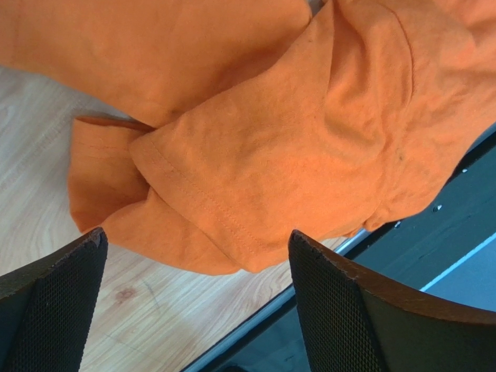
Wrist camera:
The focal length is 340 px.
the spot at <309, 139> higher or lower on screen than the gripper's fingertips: Higher.
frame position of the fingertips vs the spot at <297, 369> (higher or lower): Higher.
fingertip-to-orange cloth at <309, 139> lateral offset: Right: 5.5 cm.
